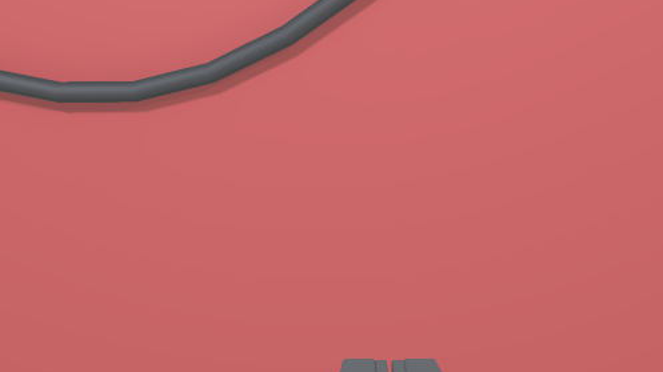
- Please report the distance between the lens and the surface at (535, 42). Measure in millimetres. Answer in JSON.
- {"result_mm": 192}
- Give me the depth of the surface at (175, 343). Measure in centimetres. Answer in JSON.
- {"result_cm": 22.1}
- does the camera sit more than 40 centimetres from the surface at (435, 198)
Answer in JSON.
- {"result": false}
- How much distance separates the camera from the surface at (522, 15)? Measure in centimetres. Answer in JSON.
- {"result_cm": 19.0}
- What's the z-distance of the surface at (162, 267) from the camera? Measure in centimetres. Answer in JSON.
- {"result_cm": 21.3}
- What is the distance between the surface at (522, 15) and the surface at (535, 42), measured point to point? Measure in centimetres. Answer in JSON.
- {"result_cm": 0.7}
